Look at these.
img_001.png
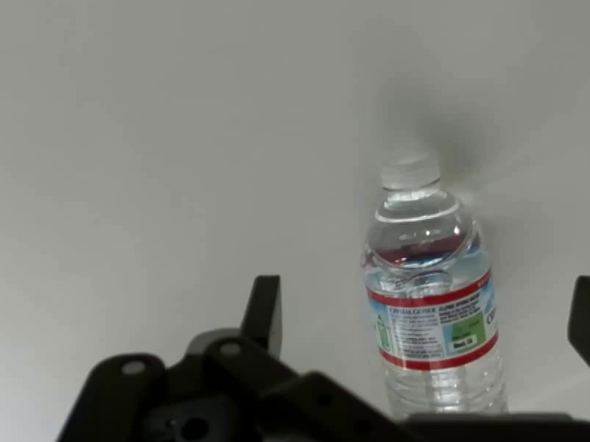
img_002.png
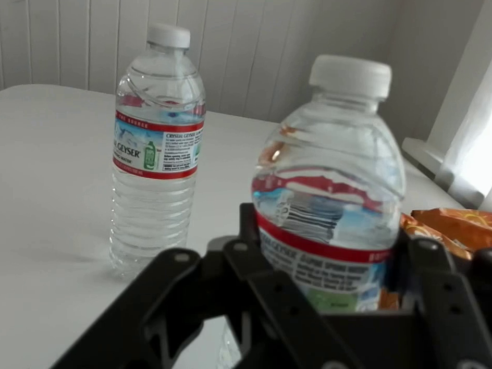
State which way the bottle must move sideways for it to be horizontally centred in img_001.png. left
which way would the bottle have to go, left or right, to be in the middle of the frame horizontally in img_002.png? right
